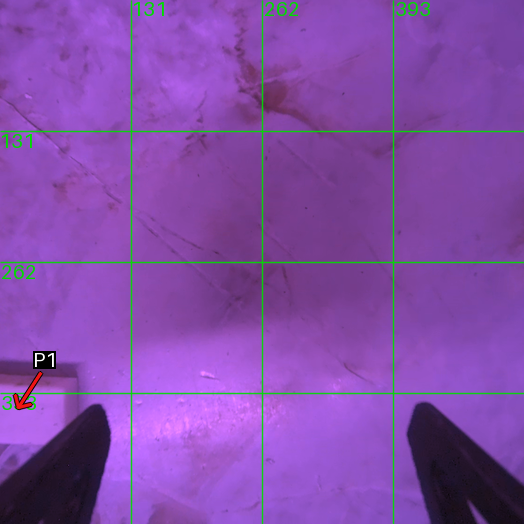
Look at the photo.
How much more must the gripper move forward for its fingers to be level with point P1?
approx. 25mm

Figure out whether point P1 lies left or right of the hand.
left

